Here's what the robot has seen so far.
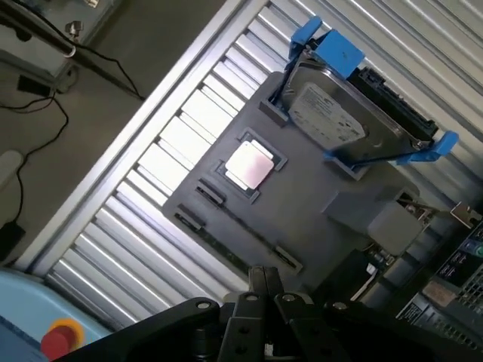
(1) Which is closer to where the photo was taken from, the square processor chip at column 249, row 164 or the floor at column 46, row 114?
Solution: Should be the square processor chip.
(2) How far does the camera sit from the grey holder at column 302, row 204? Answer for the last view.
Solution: About 33.3 cm from the camera.
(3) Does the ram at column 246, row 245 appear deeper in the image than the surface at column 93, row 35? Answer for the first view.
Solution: no
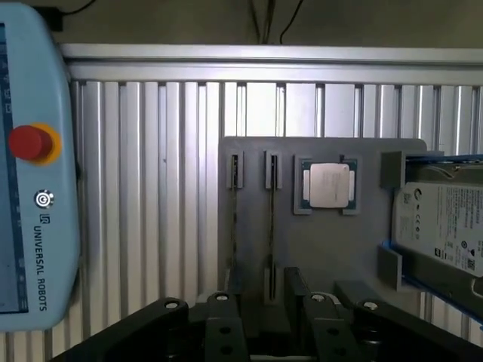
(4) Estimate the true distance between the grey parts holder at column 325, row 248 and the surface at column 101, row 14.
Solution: Looks like 132.2 cm.
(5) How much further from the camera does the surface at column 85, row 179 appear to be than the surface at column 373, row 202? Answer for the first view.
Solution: 11.4 cm.
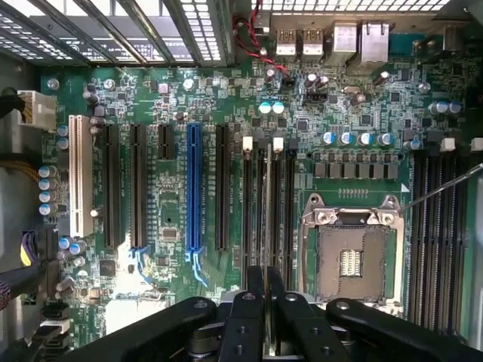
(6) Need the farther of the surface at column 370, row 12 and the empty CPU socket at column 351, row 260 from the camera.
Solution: The empty CPU socket at column 351, row 260 sits farther back.
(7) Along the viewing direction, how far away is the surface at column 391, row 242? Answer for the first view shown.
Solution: Its depth is about 19.6 cm.
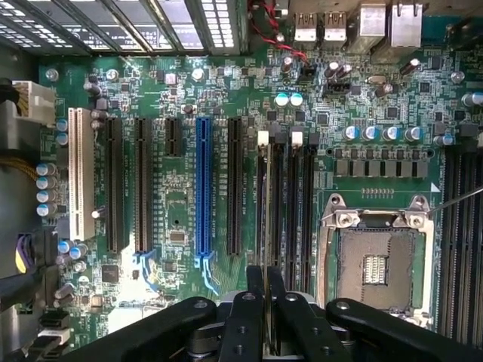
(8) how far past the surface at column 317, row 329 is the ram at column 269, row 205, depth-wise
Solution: Around 11.3 cm, I think.
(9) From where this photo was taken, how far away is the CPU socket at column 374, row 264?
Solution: About 20.0 cm.
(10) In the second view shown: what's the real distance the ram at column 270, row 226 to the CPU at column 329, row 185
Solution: Around 7.0 cm, point to point.
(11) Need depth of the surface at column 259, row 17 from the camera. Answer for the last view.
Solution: About 17.4 cm.
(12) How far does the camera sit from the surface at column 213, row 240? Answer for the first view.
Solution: It's roughly 32.9 cm from the lens.
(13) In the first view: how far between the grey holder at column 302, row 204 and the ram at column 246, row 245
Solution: Estimated: 7.8 cm.
